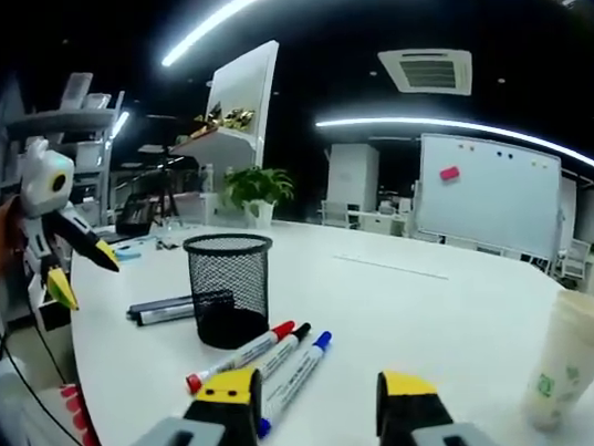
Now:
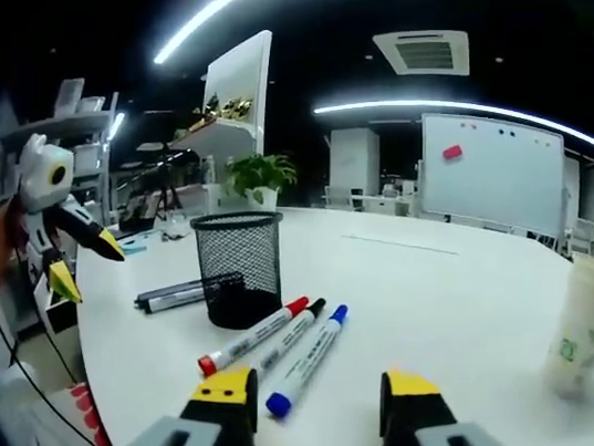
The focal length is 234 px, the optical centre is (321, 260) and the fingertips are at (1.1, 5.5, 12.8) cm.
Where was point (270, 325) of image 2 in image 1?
[256, 348]
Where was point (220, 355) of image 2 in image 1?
[207, 375]
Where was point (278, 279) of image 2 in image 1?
[266, 301]
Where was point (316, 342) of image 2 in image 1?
[298, 368]
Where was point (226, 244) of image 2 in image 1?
[216, 267]
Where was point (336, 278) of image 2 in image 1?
[325, 300]
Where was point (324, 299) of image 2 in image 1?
[310, 324]
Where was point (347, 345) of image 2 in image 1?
[329, 372]
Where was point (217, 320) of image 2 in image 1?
[206, 338]
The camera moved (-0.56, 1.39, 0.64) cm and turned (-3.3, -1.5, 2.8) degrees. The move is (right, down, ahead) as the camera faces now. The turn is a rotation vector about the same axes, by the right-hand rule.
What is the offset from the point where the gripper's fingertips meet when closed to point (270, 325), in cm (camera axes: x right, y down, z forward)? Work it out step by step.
In image 1: (256, 348)
Lens distortion: too large to triangulate
Depth ≈ 19.1 cm
Right of the camera ≈ -4.3 cm
Down from the camera ≈ 5.6 cm
From the fingertips = (right, down, depth) - fingertips = (-4.3, 5.6, 19.1) - (1.1, 5.5, 12.8) = (-5.4, 0.1, 6.3) cm
Between the fingers? no
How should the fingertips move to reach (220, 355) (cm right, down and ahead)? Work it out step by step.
In image 1: (207, 375)
Lens distortion: too large to triangulate
Depth ≈ 14.7 cm
Right of the camera ≈ -7.2 cm
Down from the camera ≈ 6.8 cm
From the fingertips = (right, down, depth) - fingertips = (-7.2, 6.8, 14.7) - (1.1, 5.5, 12.8) = (-8.3, 1.3, 1.9) cm
Between the fingers? no
